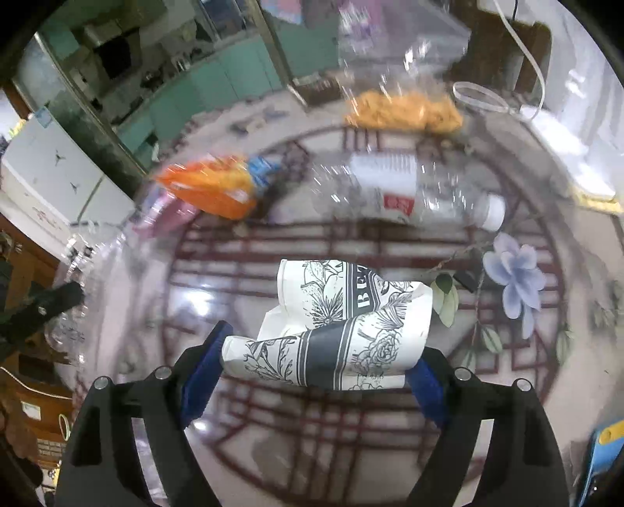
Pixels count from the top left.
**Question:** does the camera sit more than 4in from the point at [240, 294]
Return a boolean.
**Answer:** True

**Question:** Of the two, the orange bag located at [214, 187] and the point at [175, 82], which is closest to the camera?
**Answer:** The orange bag located at [214, 187].

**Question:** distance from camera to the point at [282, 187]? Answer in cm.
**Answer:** 26.9cm.

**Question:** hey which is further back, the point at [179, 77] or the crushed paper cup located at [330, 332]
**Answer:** The point at [179, 77].

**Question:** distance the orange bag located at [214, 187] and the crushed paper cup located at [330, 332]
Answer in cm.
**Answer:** 18.7cm.

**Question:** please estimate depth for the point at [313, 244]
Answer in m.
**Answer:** 0.221m.

